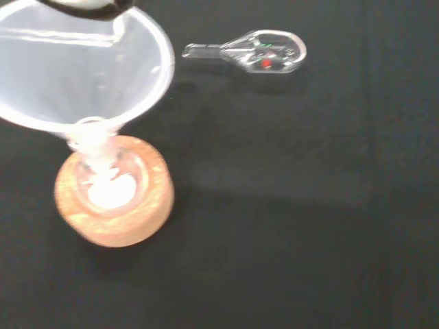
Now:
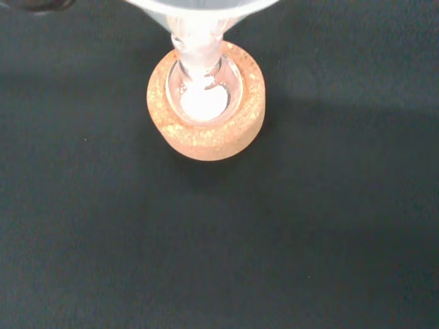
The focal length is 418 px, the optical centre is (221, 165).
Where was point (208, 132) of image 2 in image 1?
[112, 220]
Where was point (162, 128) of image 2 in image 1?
[68, 217]
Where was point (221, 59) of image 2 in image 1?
[121, 154]
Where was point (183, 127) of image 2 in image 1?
[89, 215]
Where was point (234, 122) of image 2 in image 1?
[138, 210]
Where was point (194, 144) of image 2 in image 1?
[99, 231]
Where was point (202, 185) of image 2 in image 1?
[108, 271]
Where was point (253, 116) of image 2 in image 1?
[155, 205]
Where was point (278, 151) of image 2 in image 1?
[183, 237]
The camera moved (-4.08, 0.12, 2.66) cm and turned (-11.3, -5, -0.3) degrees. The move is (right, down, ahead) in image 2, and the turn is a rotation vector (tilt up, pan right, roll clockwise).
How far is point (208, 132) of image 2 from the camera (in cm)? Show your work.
Match in image 1: (112, 220)
Lens distortion: small
Without the rotation = (112, 220) rotated by (11.3, 5, 0.3) degrees = (151, 136)
Disparity in x = 151 − 208 = -57 px
Pixels from centre = 151 − 221 = -70 px
Depth = (focal length × move right − pixels from centre × move ahead) / disparity = (418 × (-4.08) − (-70) × 2.66) / (-57) = (-1705.44 − (-186.2)) / (-57) = -1519.24 / (-57) = 26.7 cm
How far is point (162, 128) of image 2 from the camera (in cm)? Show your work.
Match in image 1: (68, 217)
Lens distortion: small
Without the rotation = (68, 217) rotated by (11.3, 5, 0.3) degrees = (109, 133)
Disparity in x = 109 − 162 = -53 px
Pixels from centre = 109 − 221 = -112 px
Depth = (focal length × move right − pixels from centre × move ahead) / disparity = (418 × (-4.08) − (-112) × 2.66) / (-53) = (-1705.44 − (-297.92)) / (-53) = -1407.52 / (-53) = 26.6 cm
